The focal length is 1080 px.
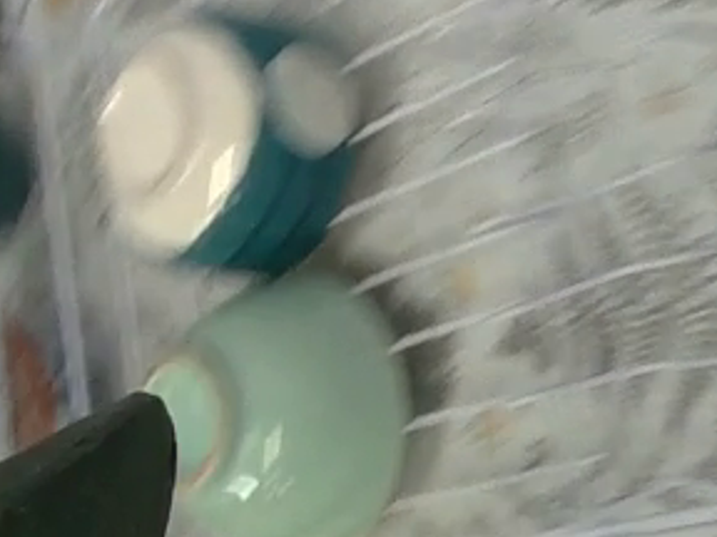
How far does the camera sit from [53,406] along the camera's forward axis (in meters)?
0.541

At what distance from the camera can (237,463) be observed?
0.399 metres

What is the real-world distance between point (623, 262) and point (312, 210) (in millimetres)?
126

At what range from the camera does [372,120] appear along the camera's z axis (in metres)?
0.476

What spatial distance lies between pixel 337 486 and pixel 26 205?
32.4 cm

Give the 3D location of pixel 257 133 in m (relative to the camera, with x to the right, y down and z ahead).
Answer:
(-0.037, -0.051, 0.415)

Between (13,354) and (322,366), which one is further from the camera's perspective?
(13,354)

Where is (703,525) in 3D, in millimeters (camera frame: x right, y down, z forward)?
(120, 90, 362)

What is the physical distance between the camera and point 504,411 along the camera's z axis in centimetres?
42.0

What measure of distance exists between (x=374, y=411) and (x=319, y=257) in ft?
0.327

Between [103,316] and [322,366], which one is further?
[103,316]

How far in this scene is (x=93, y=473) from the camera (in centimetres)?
12.2

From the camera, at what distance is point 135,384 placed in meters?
0.571

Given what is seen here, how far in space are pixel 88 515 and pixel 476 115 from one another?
340mm

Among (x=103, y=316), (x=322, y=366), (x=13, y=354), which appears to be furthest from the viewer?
(x=103, y=316)

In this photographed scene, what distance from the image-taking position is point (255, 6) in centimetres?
53.2

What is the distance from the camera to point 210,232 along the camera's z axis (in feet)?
1.388

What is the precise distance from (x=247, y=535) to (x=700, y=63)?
23.9 centimetres

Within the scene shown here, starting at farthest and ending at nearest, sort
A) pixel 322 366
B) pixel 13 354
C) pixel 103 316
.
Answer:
1. pixel 103 316
2. pixel 13 354
3. pixel 322 366

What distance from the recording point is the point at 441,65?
453 millimetres

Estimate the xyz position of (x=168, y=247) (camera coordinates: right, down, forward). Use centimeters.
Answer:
(-7.2, -0.8, 42.9)

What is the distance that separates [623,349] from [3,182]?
38.1 cm
